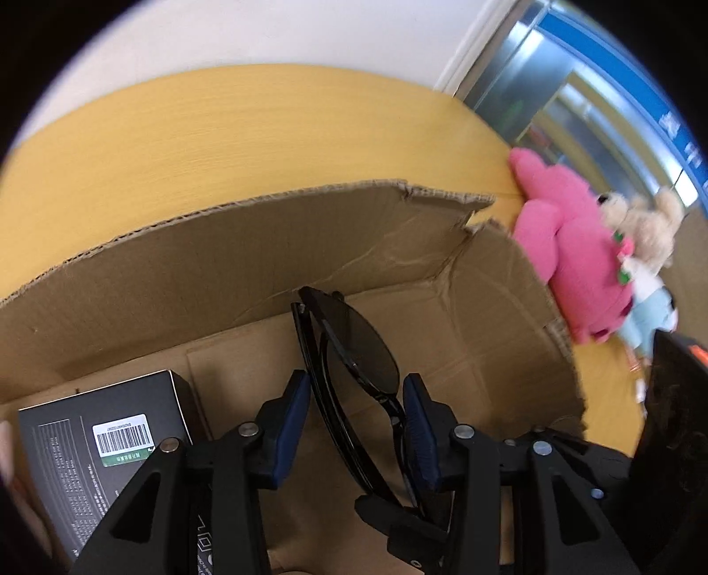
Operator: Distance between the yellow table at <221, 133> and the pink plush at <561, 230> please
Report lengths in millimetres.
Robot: About 360 mm.
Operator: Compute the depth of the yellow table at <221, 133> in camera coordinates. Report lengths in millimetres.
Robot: Looks like 213 mm.
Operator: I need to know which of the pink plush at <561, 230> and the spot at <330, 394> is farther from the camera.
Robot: The pink plush at <561, 230>, by depth.
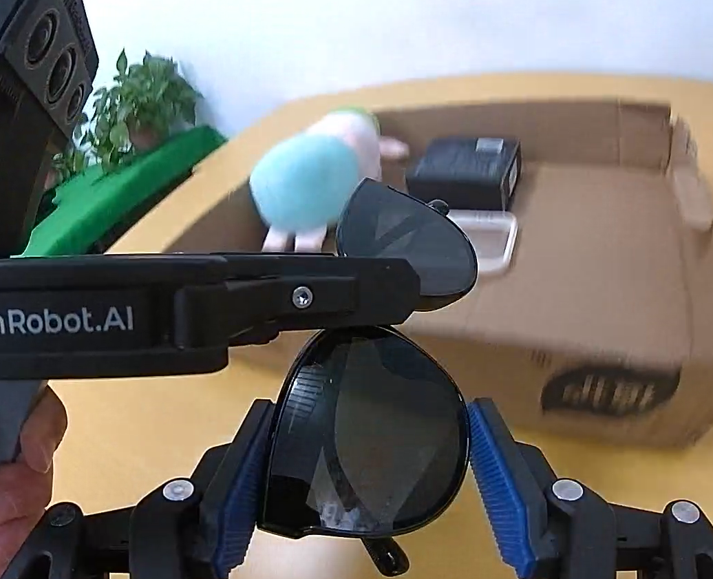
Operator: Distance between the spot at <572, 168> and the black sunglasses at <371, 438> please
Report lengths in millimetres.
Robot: About 428 mm.
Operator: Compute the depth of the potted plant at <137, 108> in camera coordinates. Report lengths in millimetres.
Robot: Looks like 1082 mm.
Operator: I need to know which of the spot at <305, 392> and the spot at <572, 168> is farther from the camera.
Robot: The spot at <572, 168>, by depth.
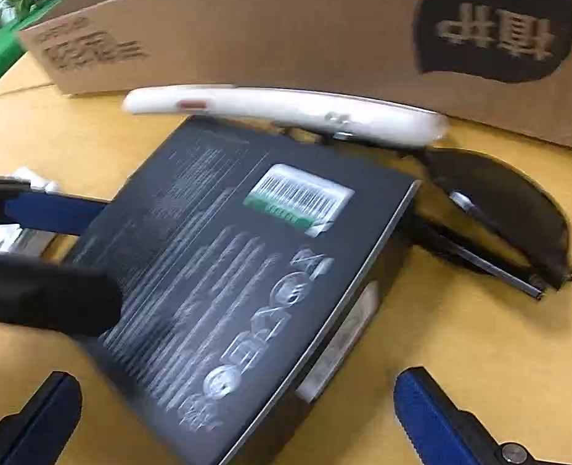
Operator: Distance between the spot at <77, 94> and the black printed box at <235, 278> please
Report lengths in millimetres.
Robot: About 310 mm.
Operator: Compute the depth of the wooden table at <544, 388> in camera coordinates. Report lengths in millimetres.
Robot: Looks like 96 mm.
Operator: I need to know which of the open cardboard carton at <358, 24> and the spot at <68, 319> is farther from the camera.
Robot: The open cardboard carton at <358, 24>, by depth.
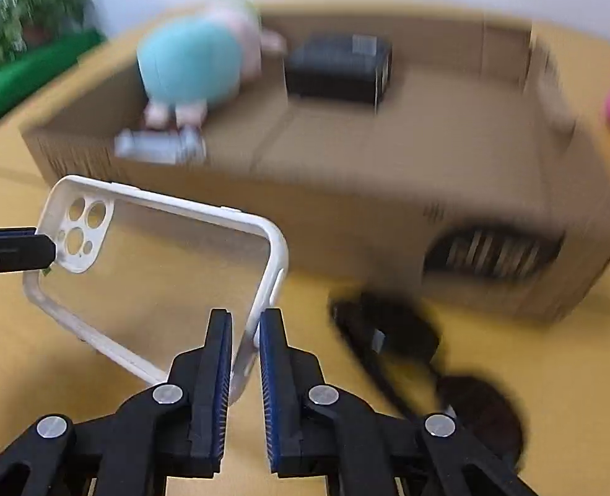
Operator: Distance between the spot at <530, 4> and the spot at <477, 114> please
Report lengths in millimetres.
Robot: About 592 mm.
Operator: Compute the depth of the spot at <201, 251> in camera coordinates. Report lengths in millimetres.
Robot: Looks like 144 mm.
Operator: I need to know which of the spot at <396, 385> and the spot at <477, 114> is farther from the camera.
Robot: The spot at <477, 114>, by depth.
